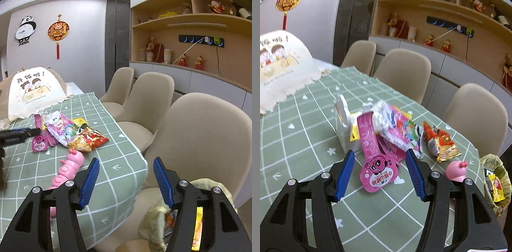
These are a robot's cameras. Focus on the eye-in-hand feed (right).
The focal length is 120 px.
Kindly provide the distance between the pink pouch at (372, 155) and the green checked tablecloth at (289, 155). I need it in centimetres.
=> 13.4 cm
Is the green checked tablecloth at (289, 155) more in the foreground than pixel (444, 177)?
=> No
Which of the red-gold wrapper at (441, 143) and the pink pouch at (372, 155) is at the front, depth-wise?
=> The pink pouch
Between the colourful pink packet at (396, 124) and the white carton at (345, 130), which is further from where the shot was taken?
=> The colourful pink packet
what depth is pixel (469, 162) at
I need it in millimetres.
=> 199 mm
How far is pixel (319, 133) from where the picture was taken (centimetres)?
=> 18.3 cm
